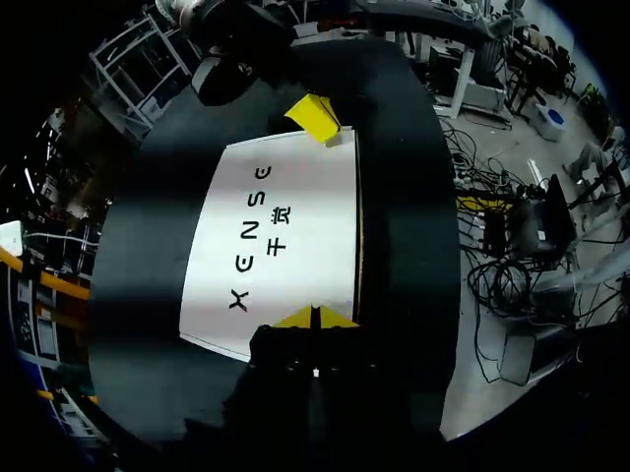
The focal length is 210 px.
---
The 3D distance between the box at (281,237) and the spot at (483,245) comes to 37.3 in.
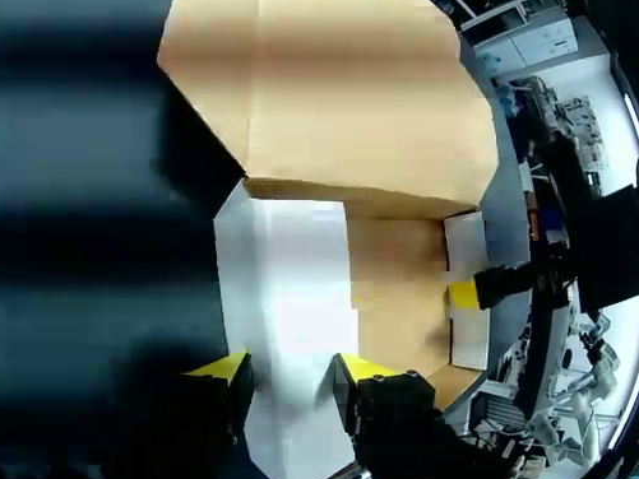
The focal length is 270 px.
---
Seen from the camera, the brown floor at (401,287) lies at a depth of 7.0 in.
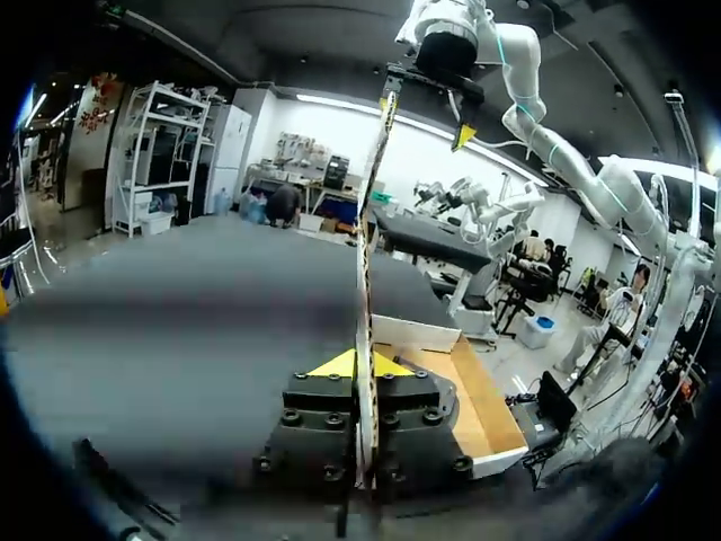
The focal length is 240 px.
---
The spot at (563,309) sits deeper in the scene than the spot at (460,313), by 78.4 in.
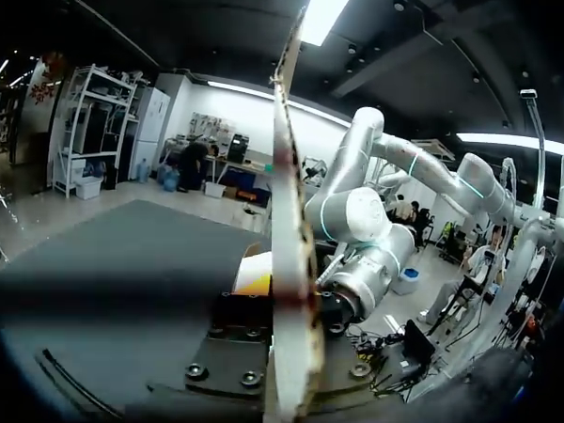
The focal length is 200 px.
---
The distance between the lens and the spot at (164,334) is 8.3 in.
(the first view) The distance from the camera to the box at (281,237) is 5.6 in.
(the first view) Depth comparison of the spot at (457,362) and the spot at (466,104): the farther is the spot at (466,104).
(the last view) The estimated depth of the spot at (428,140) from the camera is 136.1 in.
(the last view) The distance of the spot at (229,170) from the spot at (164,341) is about 171.7 in.
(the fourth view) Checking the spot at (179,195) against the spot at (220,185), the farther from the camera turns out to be the spot at (220,185).
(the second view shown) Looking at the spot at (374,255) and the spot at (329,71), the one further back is the spot at (374,255).
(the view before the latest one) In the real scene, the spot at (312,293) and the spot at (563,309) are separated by 218.0 in, point to point.
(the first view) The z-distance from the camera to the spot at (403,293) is 5.8 in.
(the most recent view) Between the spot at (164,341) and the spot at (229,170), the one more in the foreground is the spot at (164,341).
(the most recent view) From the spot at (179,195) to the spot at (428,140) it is 214.6 in.
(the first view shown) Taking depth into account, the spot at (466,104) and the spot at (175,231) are 70.9 in apart.
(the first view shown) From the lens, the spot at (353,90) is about 9.9 in away.
